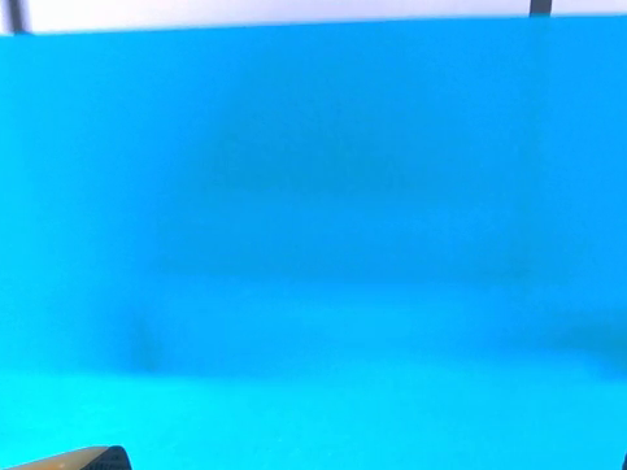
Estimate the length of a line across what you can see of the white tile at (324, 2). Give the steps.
Physical span: about 9.5 cm
Edge pixels: (26, 2), (528, 2)
Apparent span = 528 - 26 = 502 px
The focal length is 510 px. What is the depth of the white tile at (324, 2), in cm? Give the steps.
Distance from the camera = focal length * physical span / apparent span = 510 * 9.5 / 502 = 9.7 cm
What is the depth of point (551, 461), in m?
0.117
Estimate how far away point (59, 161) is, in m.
0.104
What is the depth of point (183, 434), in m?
0.118
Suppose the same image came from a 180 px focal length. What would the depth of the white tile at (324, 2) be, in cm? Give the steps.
Distance from the camera = focal length * physical span / apparent span = 180 * 9.5 / 502 = 3.4 cm
